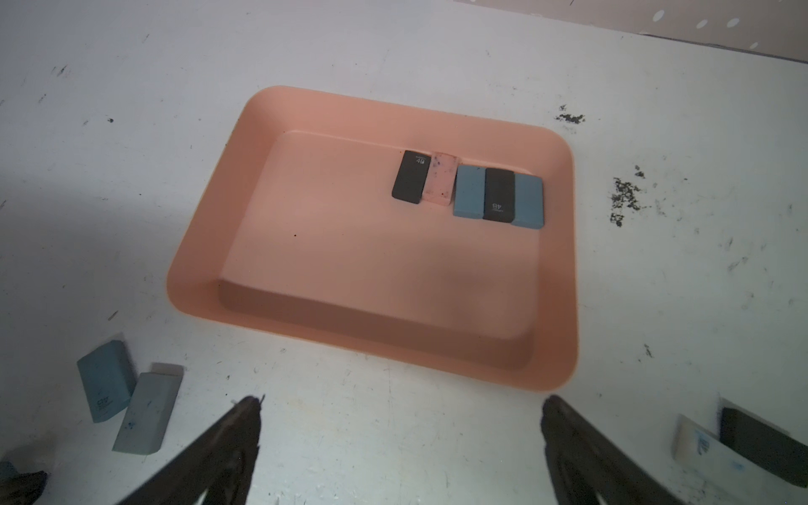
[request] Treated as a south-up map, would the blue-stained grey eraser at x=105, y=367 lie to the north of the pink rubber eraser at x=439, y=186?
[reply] yes
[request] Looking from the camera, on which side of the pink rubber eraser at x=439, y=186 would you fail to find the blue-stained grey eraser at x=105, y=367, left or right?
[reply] right
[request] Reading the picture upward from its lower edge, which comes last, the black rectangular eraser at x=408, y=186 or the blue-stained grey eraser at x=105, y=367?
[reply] the black rectangular eraser
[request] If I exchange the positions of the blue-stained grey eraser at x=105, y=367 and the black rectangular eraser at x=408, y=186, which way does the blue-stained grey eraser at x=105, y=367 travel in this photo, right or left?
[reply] right
